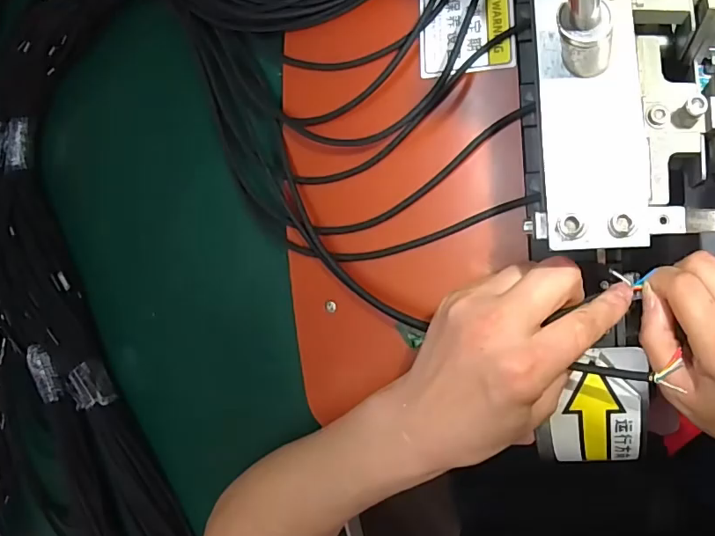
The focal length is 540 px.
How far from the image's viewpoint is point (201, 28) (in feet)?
1.20

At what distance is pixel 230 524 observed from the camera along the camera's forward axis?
1.011 feet

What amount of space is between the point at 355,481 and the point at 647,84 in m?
0.24

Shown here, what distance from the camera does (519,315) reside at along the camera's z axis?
0.725 feet

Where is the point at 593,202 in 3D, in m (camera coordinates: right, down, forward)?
(0.089, -0.026, 0.194)

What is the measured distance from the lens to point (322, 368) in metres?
0.34

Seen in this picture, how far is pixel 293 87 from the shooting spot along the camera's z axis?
336 millimetres

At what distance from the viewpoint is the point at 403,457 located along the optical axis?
0.25 metres

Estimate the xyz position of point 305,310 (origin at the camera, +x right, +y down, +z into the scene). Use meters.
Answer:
(-0.034, 0.026, 0.344)

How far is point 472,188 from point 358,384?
136mm

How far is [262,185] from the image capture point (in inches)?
13.85

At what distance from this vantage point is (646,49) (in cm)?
21.4

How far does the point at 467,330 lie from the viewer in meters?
0.23

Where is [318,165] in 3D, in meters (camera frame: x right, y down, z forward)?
(-0.026, -0.062, 0.327)
